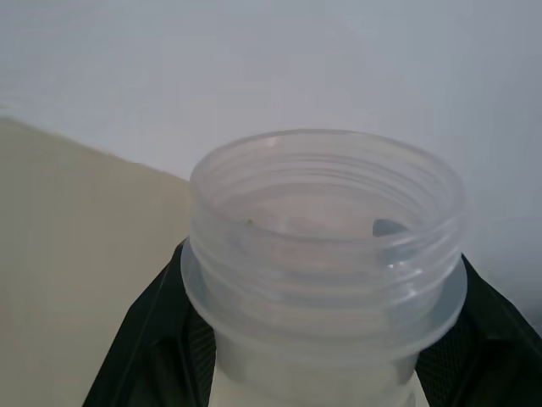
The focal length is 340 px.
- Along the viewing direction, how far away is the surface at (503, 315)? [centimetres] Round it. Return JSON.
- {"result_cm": 6}
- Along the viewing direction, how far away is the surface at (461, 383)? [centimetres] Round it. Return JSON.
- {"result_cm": 6}
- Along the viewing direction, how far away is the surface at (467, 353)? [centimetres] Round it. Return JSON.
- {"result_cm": 6}
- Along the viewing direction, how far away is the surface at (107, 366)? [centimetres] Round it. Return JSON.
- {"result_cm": 6}
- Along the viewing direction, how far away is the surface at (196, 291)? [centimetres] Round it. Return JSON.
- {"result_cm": 7}
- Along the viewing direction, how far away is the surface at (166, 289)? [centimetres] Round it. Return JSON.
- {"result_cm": 7}
